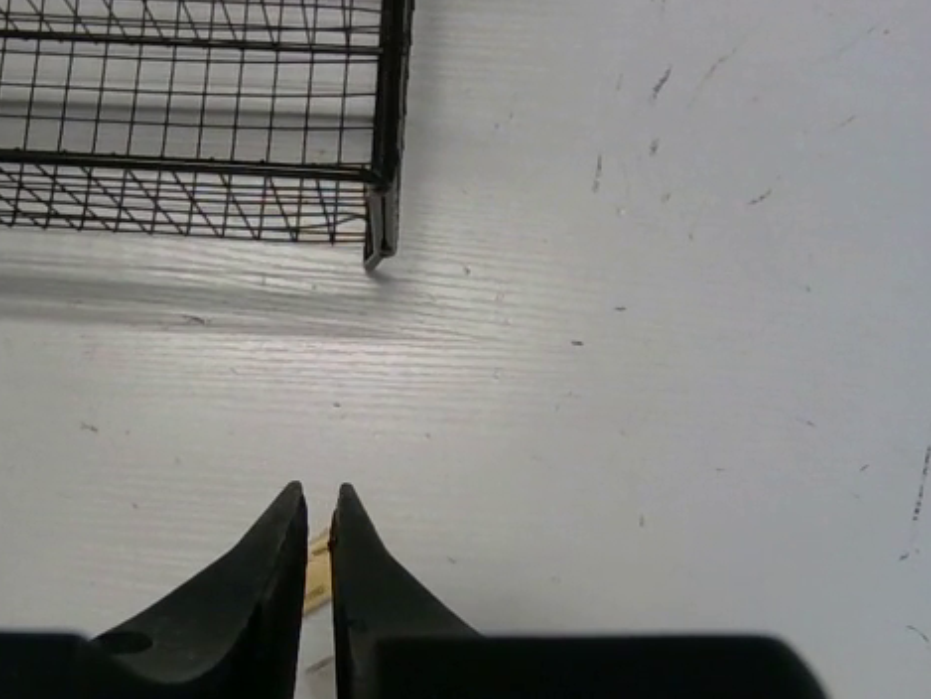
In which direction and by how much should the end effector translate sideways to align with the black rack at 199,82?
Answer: left: 5.8 centimetres
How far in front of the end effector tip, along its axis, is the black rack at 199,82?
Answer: 22.6 centimetres
